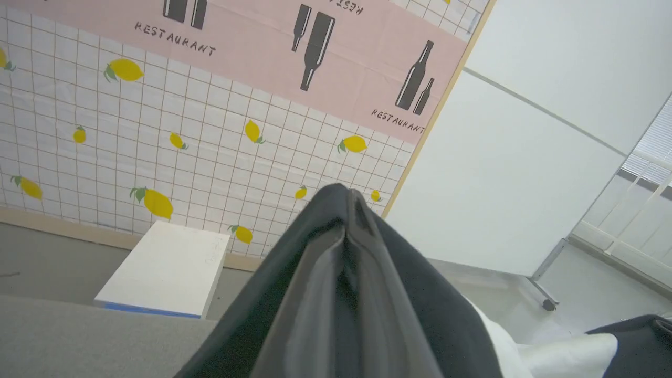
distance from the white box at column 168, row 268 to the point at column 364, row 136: 60.3 centimetres.
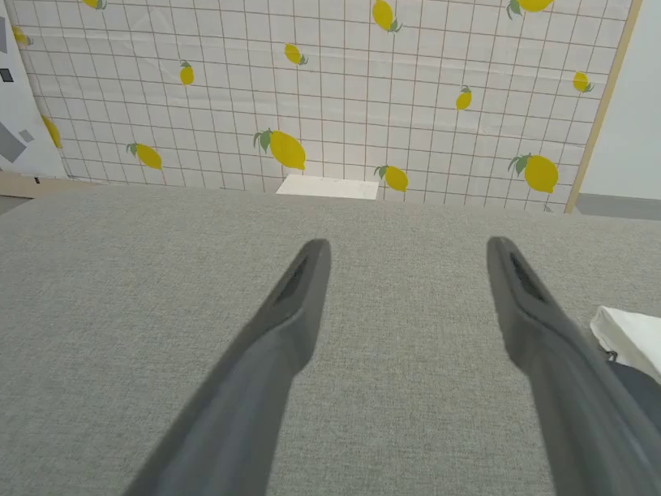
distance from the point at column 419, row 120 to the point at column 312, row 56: 24.8 centimetres.
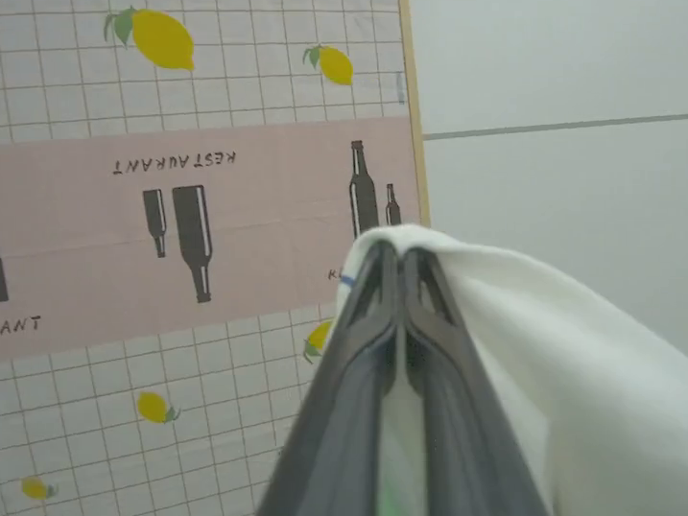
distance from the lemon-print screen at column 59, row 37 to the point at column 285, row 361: 55.6 centimetres.
